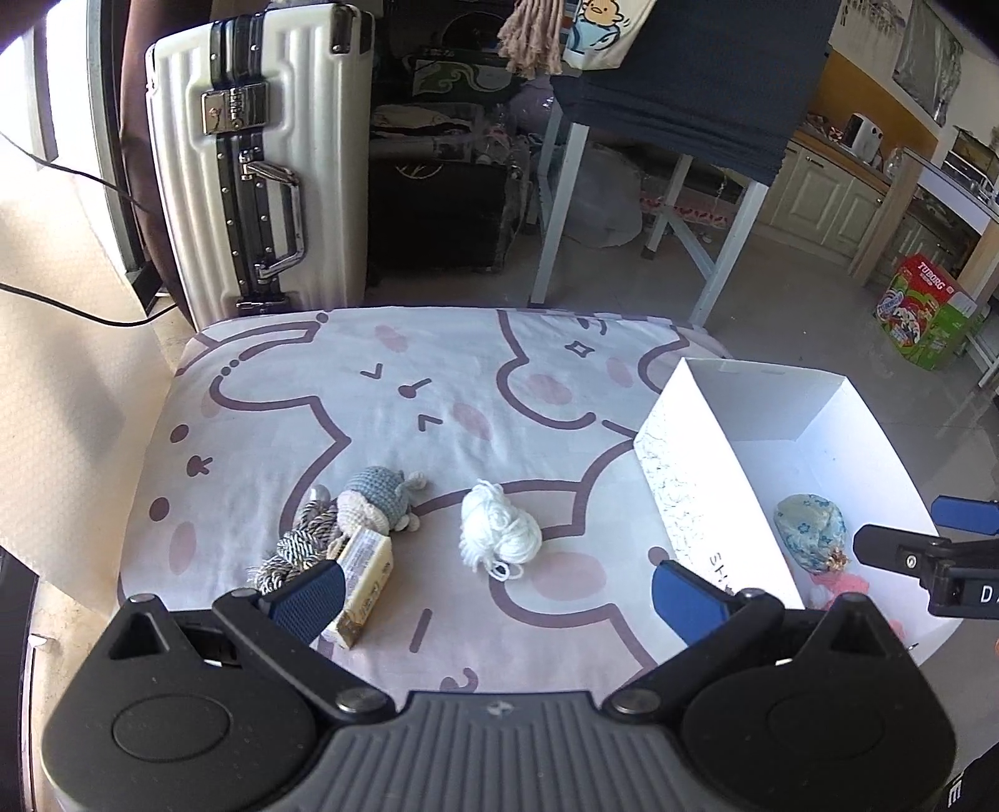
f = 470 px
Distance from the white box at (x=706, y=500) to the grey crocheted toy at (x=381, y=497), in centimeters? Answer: 24.3cm.
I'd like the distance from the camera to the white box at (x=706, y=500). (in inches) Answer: 13.1in.
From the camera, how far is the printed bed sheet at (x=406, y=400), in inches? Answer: 17.6in.
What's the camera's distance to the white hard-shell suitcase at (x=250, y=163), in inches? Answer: 14.2in.
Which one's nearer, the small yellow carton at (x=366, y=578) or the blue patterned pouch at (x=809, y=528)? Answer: The small yellow carton.
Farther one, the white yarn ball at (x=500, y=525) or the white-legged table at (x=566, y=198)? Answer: The white-legged table.
